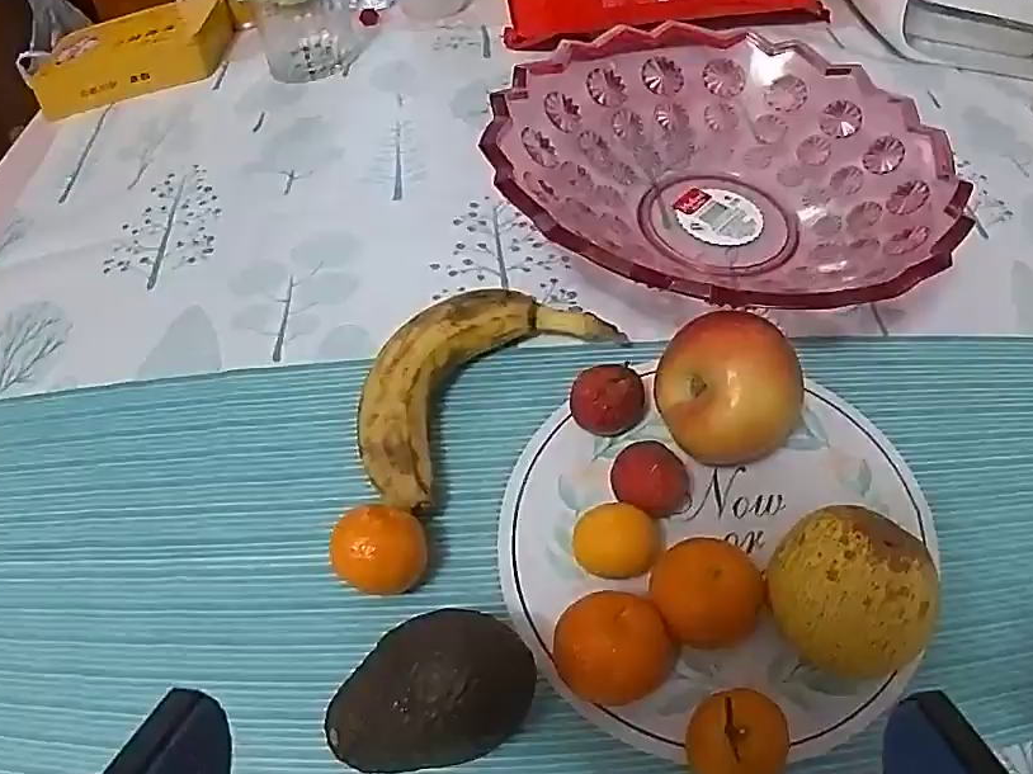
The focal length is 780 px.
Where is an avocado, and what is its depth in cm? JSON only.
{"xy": [442, 690], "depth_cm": 25.8}
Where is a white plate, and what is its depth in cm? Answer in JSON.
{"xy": [838, 456], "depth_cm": 36.2}
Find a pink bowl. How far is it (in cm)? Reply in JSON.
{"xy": [725, 169], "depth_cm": 47.3}
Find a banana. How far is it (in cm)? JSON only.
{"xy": [457, 329], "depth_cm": 37.1}
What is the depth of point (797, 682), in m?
0.306
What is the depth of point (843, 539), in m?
0.278
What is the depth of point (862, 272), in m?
0.382
